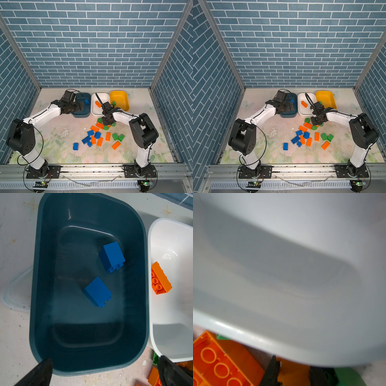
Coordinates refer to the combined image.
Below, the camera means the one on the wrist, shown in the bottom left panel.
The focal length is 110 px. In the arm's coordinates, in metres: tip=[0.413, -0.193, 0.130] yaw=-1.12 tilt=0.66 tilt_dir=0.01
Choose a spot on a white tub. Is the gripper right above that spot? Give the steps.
White tub: at (188, 310)
Where the gripper would land: (84, 335)
Error right in the image ≈ 0.245 m
Error up in the image ≈ 0.043 m
Image right, in the arm's axes = (cos(yaw), sin(yaw)) = (cos(-1.12), sin(-1.12)) = (0.436, -0.900)
Image up, in the arm's axes = (-sin(yaw), cos(yaw)) = (0.900, 0.436)
Move = error right * image right + error up * image up = 0.245 * (0.436, -0.900) + 0.043 * (0.900, 0.436) = (0.146, -0.202) m
Target = tip + move = (0.413, -0.193) + (0.146, -0.202) = (0.559, -0.395) m
Length of the move = sqrt(0.146^2 + (-0.202)^2) = 0.249 m
Lined up (within 0.02 m)? 0.249 >= 0.02, so no
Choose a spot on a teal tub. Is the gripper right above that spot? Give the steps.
Teal tub: at (34, 293)
Where the gripper would land: (84, 335)
Error right in the image ≈ -0.068 m
Error up in the image ≈ 0.061 m
Image right, in the arm's axes = (cos(yaw), sin(yaw)) = (cos(-1.12), sin(-1.12)) = (0.436, -0.900)
Image up, in the arm's axes = (-sin(yaw), cos(yaw)) = (0.900, 0.436)
Move = error right * image right + error up * image up = -0.068 * (0.436, -0.900) + 0.061 * (0.900, 0.436) = (0.025, 0.088) m
Target = tip + move = (0.413, -0.193) + (0.025, 0.088) = (0.438, -0.105) m
Length of the move = sqrt(0.025^2 + 0.088^2) = 0.091 m
Lined up (within 0.02 m)? 0.091 >= 0.02, so no
